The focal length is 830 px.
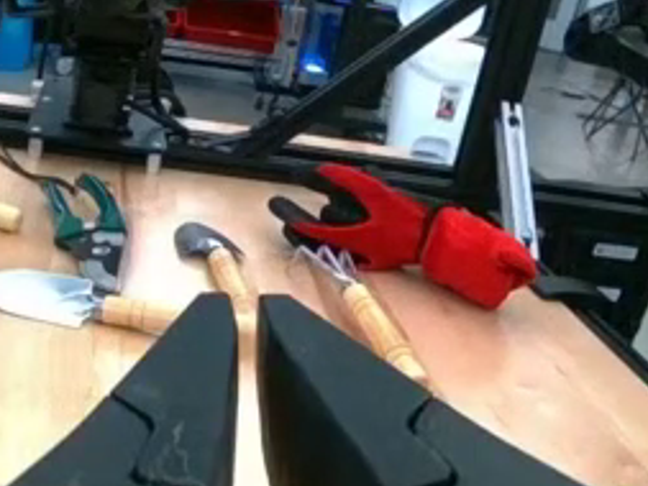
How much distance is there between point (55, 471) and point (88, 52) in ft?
2.291

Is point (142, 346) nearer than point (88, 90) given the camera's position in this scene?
Yes

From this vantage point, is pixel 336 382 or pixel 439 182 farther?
pixel 439 182

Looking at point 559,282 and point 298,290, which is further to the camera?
point 559,282

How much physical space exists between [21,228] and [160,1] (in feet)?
0.616

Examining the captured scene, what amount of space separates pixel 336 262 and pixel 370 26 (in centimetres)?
380.3

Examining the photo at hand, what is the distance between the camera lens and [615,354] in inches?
23.90

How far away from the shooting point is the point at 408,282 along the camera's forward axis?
634 millimetres

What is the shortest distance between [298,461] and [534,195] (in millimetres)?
795

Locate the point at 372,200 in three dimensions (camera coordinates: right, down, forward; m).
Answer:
(0.033, -0.031, 0.624)

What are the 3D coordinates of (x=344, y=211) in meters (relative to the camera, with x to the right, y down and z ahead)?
(0.013, -0.024, 0.633)

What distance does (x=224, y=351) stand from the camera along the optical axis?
87 mm

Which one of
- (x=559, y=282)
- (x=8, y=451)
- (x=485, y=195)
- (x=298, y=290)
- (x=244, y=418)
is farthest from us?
(x=485, y=195)

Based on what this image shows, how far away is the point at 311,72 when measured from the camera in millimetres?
4609

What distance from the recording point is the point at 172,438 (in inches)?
2.64

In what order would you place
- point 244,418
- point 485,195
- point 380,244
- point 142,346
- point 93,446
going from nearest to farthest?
point 93,446, point 244,418, point 142,346, point 380,244, point 485,195

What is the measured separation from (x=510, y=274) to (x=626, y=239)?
330 mm

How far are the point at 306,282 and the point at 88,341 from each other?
187mm

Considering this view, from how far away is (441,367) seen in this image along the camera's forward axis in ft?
1.727

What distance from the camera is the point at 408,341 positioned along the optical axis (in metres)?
0.547

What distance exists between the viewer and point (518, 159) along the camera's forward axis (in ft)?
2.584

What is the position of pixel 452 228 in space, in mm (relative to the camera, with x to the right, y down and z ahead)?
(87, -11, 615)

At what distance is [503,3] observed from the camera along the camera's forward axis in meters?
0.772
